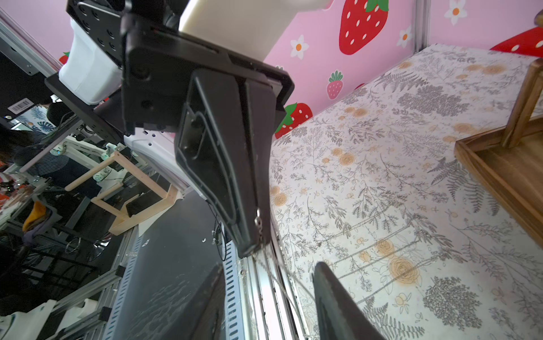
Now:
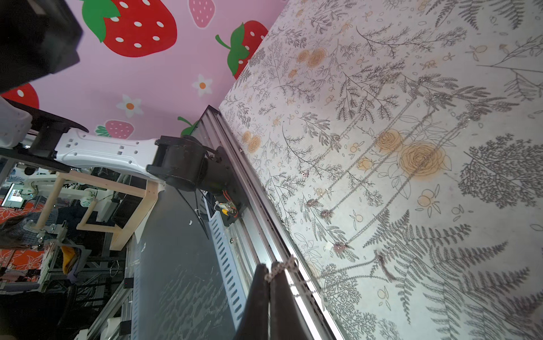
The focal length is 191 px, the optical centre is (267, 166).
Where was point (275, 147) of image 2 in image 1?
[298, 211]
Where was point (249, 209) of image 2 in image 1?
[263, 252]
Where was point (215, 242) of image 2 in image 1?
[225, 266]
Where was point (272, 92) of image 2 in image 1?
[306, 166]
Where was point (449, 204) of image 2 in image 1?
[415, 310]
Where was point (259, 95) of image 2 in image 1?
[294, 162]
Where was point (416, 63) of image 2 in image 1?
[414, 202]
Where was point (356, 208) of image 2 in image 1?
[351, 286]
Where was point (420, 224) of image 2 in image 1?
[393, 316]
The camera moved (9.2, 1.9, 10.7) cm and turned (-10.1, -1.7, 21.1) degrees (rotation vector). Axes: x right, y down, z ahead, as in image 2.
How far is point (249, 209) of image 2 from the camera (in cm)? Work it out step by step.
In image 1: (263, 252)
Lens distortion: small, but non-square pixels can throw off triangulation
Estimated depth: about 36.5 cm
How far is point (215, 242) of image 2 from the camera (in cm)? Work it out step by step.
In image 1: (225, 266)
Lens distortion: small, but non-square pixels can throw off triangulation
Estimated depth: about 39.6 cm
